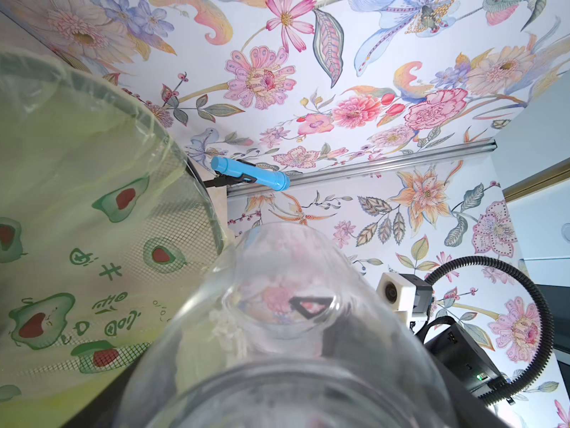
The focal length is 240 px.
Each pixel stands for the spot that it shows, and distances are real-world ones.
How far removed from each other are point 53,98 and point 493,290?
1008mm

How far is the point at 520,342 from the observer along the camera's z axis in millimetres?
695

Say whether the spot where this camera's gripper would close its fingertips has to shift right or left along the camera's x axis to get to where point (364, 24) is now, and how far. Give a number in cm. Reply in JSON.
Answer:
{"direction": "right", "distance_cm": 12.5}

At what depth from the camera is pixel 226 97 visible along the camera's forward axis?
19.30 inches

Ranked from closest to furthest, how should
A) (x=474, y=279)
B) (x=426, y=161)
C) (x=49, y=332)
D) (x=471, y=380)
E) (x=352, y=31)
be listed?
(x=49, y=332), (x=471, y=380), (x=352, y=31), (x=474, y=279), (x=426, y=161)

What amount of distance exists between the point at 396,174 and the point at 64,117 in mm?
915

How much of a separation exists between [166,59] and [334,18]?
275 millimetres

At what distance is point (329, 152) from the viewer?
77.4cm

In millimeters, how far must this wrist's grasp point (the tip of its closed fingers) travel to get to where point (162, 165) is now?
147

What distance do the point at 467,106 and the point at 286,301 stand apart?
30.83 inches

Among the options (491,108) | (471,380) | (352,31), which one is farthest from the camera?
(491,108)

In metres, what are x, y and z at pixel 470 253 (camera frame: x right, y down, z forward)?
(0.595, 0.117, 0.770)

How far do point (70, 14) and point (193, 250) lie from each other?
1.132 feet

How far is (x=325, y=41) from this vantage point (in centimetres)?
39.5

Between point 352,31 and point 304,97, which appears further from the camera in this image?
point 304,97

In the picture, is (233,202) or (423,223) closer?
(423,223)

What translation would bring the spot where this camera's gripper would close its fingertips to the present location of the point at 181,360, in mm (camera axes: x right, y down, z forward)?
(-22, -20, -46)

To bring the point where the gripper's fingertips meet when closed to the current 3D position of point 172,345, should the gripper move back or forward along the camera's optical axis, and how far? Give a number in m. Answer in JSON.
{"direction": "back", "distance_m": 0.042}

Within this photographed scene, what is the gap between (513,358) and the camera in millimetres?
692

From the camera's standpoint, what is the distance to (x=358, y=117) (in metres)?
0.609

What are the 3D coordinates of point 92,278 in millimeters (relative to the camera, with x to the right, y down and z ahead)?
(-185, 58, 232)

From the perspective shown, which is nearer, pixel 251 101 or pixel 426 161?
pixel 251 101

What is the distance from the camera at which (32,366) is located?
8.83 inches

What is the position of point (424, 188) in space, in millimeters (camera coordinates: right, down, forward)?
(490, -83, 840)

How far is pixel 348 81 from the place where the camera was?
48.6 centimetres

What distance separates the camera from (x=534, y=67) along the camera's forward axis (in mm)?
507

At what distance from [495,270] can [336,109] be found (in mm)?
683
